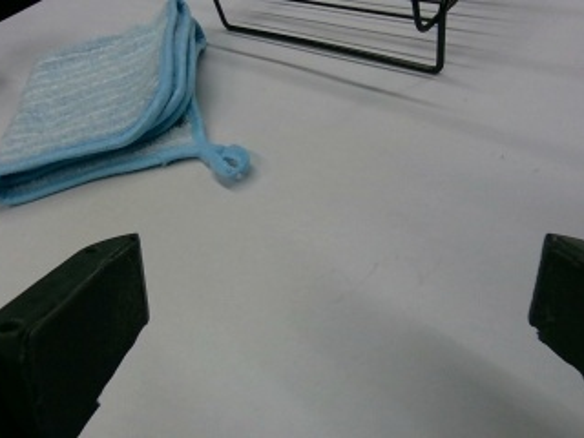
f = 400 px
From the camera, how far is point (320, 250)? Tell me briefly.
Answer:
I'd say 17.1 centimeters.
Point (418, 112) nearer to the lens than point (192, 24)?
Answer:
Yes
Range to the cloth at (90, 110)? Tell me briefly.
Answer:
Roughly 25.8 centimeters from the viewpoint.
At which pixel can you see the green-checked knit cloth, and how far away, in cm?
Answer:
No green-checked knit cloth in view, so I can't say.
